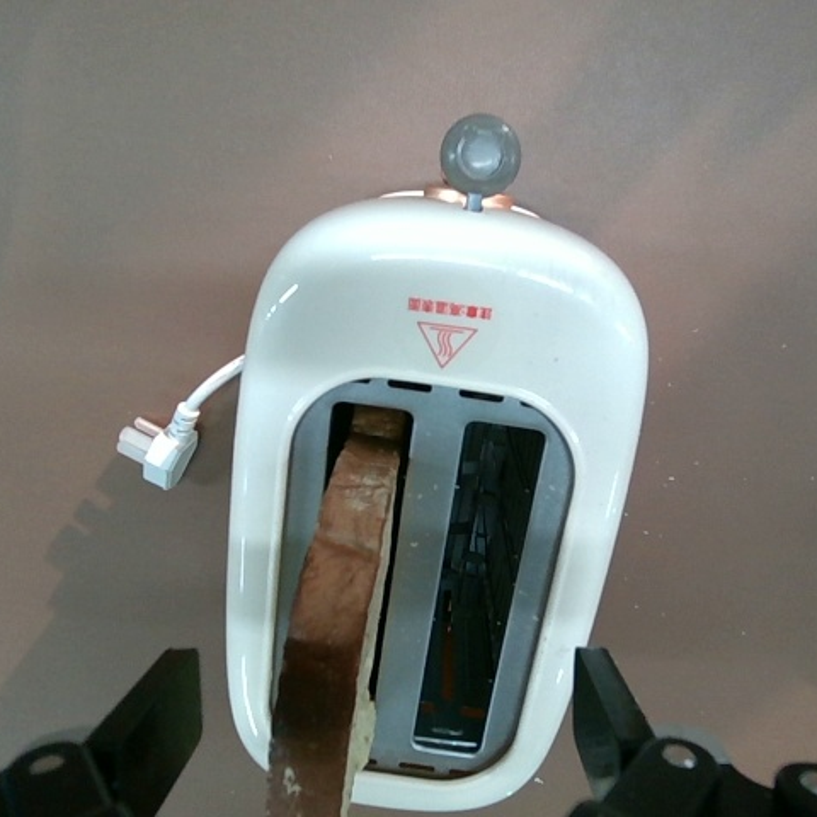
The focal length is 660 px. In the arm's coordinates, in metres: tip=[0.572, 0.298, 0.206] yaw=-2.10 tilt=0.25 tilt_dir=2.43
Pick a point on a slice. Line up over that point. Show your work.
Slice: at (324, 714)
Where the gripper would land: (406, 544)
Error right in the picture ≈ -0.013 m
Error up in the picture ≈ 0.000 m
Picture right, in the arm's axes = (cos(yaw), sin(yaw)) = (cos(-2.10), sin(-2.10)) = (-0.505, -0.863)
Picture up, in the arm's axes = (-sin(yaw), cos(yaw)) = (0.863, -0.505)
Move = error right · picture right + error up · picture up = -0.013 · (-0.505, -0.863) + 0.000 · (0.863, -0.505) = (0.007, 0.011) m
Target = tip + move = (0.572, 0.298) + (0.007, 0.011) = (0.579, 0.309) m
Length of the move = √(0.007² + 0.011²) = 0.013 m
Lined up already (within 0.02 m)? 0.013 < 0.02, so yes
